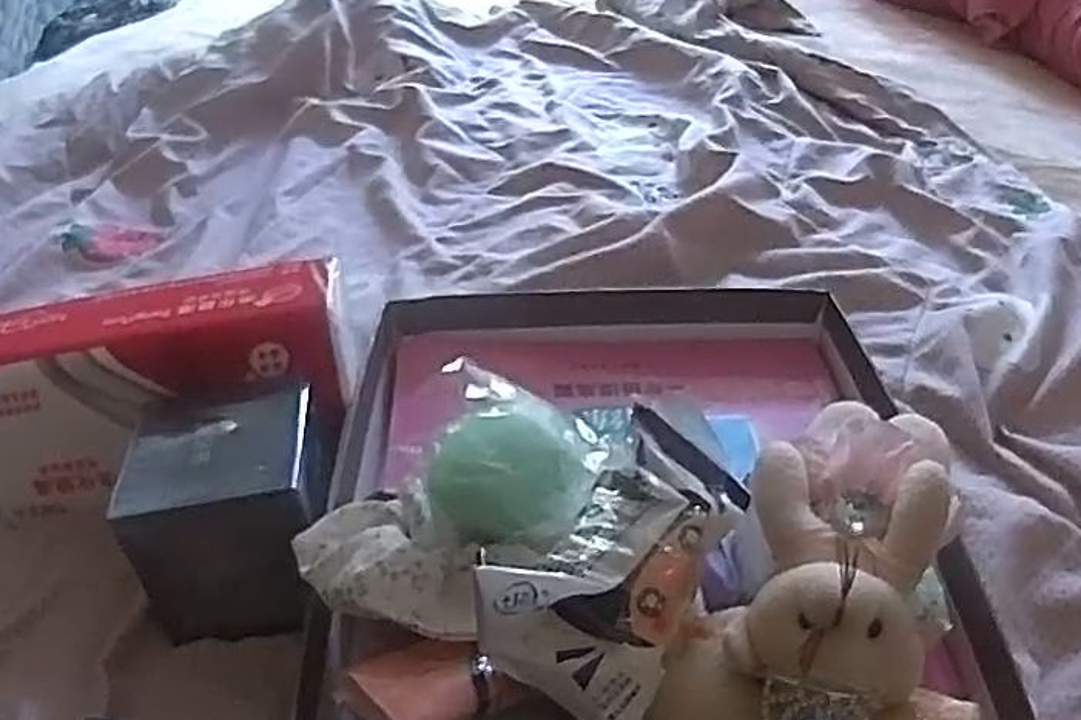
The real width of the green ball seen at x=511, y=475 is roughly 5.0 centimeters.
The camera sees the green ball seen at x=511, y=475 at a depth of 28.6 centimeters.
